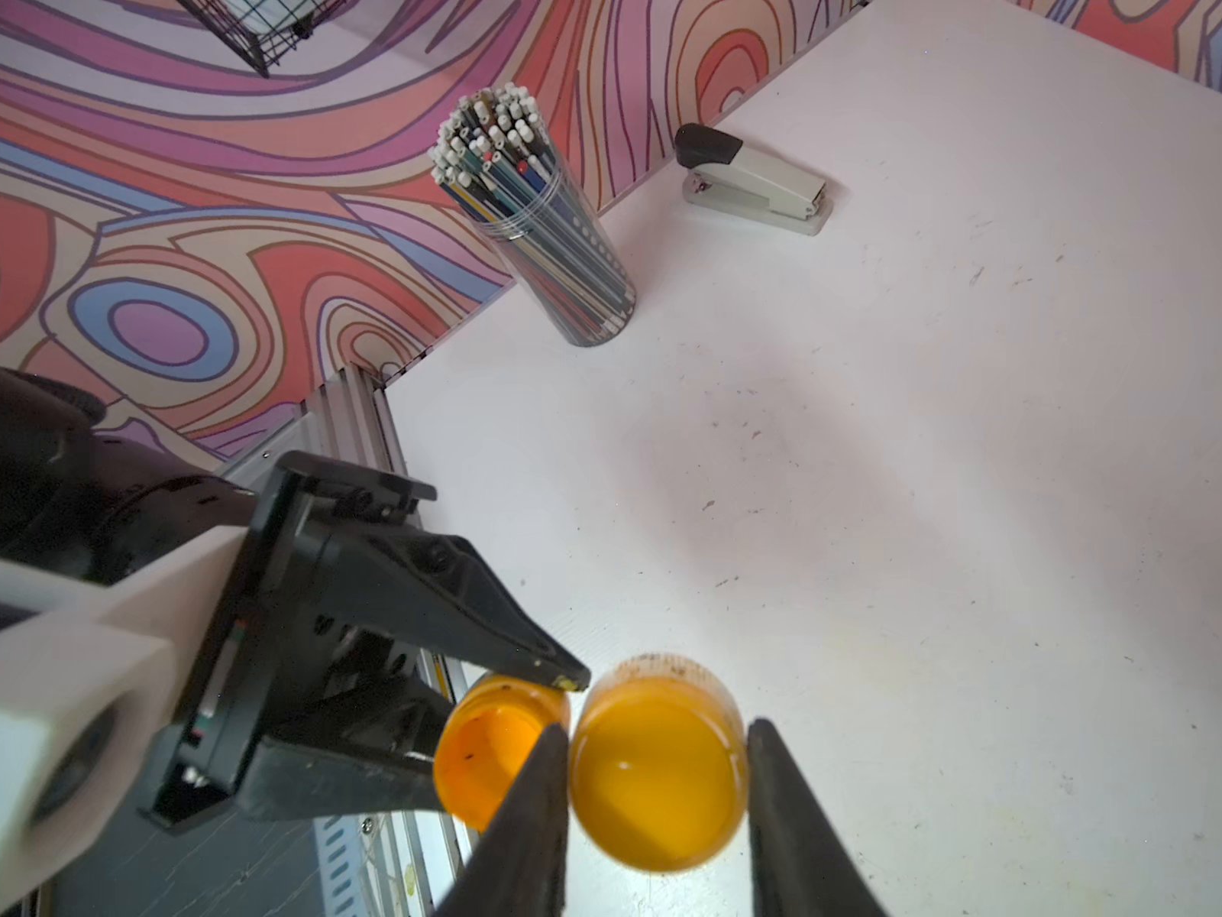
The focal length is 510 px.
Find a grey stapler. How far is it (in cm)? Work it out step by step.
Location: (741, 183)
Edge pixels: (676, 156), (829, 210)
Apparent size = sqrt((829 - 676)^2 + (210 - 156)^2) = 162 px
Real size: about 14.8 cm
Distance = focal length * real size / apparent size = 510 * 14.8 / 162 = 46.6 cm
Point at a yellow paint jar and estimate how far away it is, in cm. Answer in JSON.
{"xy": [660, 766], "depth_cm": 8.8}
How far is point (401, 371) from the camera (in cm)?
58.9
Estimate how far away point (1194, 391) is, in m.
0.316
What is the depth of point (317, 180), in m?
0.474
